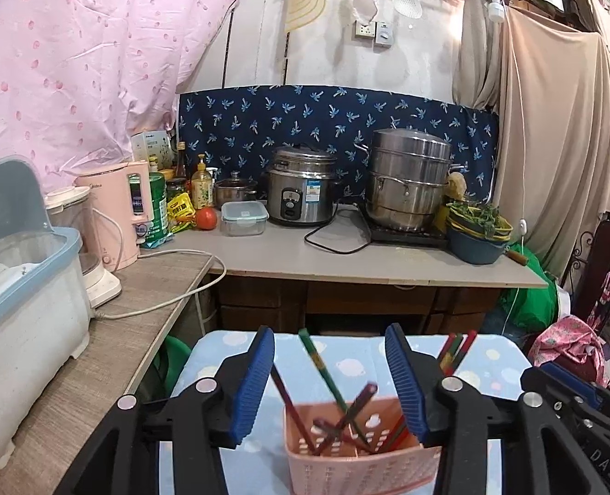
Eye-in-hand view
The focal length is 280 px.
Prompt: Can the camera see the pink perforated basket right now? Return a boolean.
Response: True

